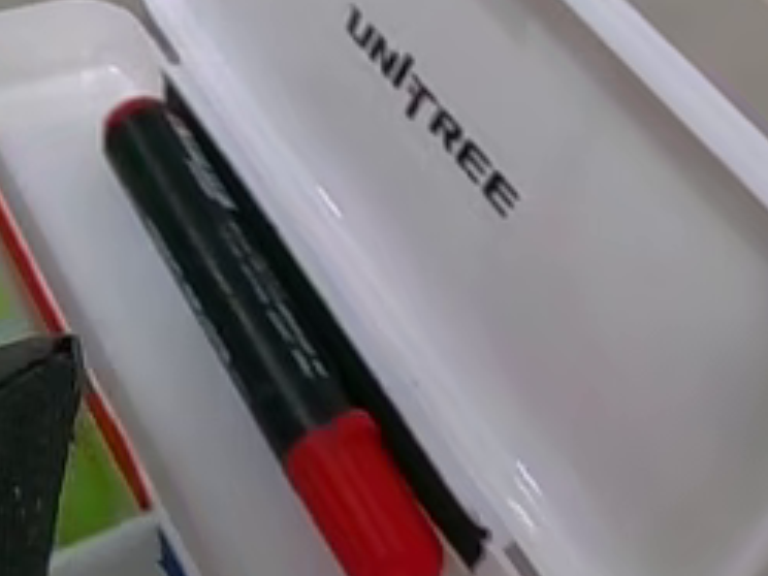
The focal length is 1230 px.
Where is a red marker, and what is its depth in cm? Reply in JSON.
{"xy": [379, 534], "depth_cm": 20.6}
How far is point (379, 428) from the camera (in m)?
0.22
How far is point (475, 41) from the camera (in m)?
0.22
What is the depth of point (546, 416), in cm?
21.4
